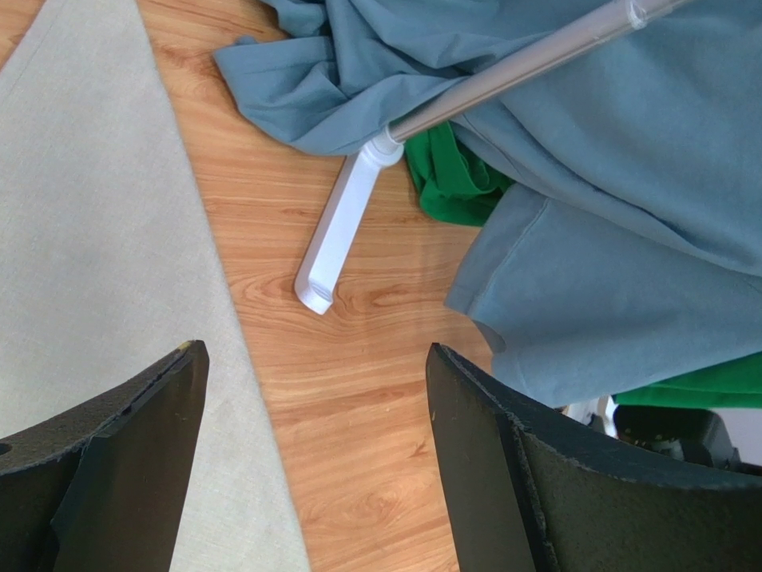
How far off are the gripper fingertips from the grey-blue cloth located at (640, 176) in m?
0.302

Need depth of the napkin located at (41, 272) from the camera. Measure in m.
0.347

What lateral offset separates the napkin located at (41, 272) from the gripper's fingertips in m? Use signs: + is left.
0.188

